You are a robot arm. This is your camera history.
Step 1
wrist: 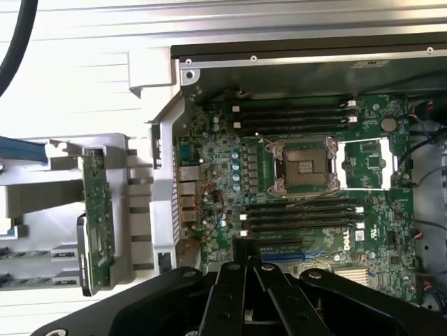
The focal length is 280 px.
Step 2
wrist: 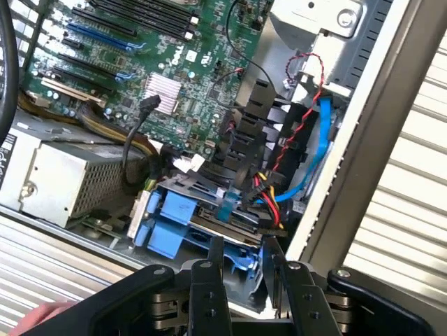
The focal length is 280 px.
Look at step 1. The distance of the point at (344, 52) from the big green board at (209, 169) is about 20.9 centimeters.
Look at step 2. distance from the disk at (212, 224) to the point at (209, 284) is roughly 14.8 centimeters
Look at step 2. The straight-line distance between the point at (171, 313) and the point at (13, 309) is 48.5 centimeters.
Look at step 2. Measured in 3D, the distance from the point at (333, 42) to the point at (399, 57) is 8.4 centimeters.
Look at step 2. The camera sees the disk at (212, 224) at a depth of 24.2 centimeters.
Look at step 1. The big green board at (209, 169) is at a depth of 36.3 centimeters.
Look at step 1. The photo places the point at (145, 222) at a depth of 37.8 centimeters.
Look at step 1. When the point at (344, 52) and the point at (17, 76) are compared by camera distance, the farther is the point at (17, 76).
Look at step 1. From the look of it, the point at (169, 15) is 38.0 centimeters from the camera.
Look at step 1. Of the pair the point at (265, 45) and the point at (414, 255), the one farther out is the point at (414, 255).
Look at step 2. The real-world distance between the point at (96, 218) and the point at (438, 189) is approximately 44.2 centimeters.
